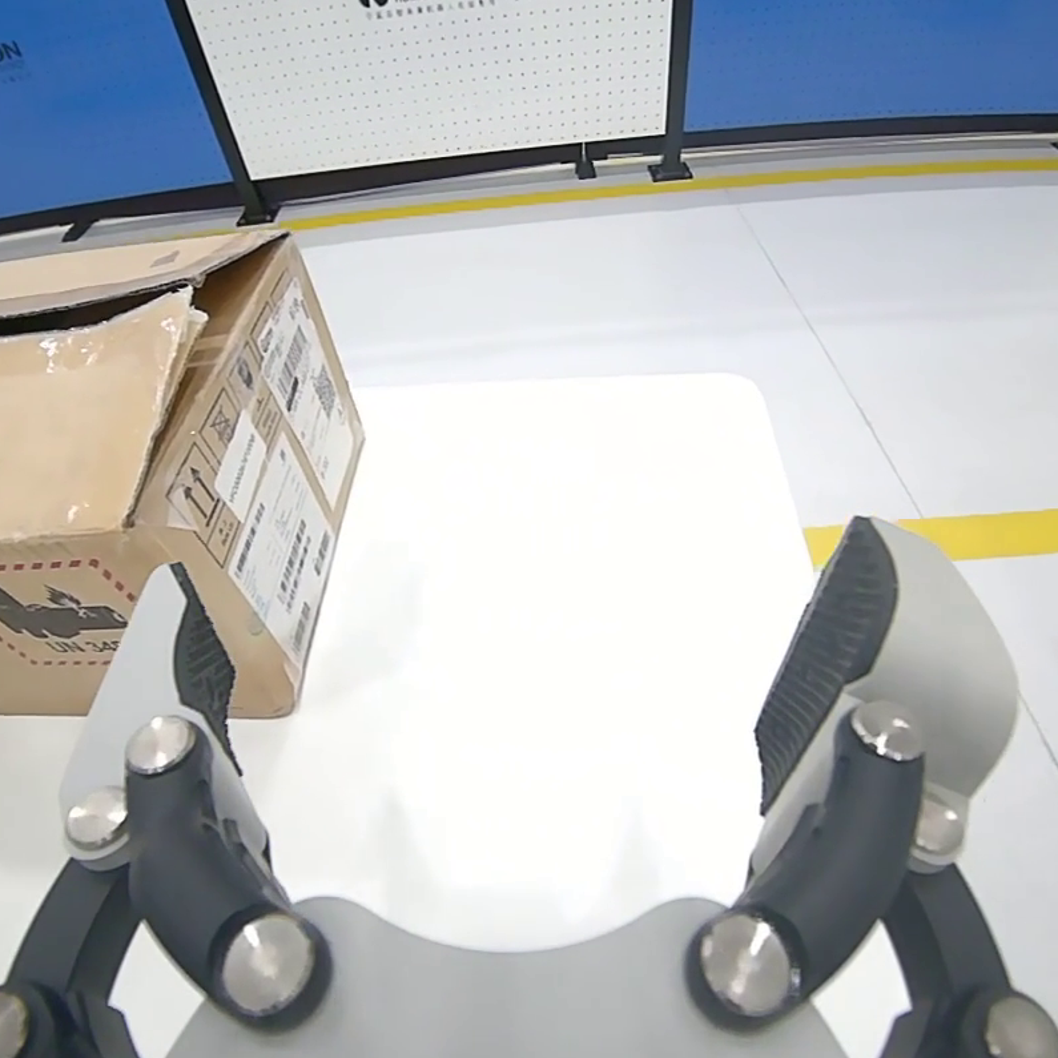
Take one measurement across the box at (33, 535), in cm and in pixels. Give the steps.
True span ≈ 26.8 cm
Endpoints: (33, 260), (33, 712)
Span in pixels = 712 - 260 = 452 px
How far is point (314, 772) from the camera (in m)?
0.342
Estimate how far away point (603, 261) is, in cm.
183.1
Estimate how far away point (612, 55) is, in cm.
197.0
